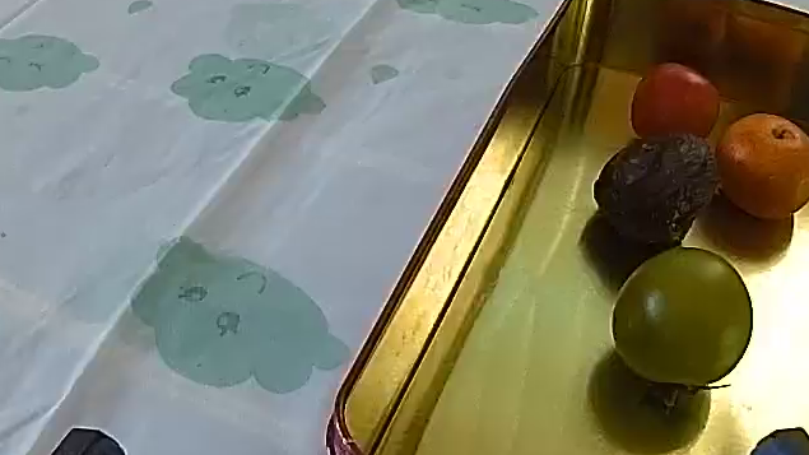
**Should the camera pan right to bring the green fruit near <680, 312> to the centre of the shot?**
yes

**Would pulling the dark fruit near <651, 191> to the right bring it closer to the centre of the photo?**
no

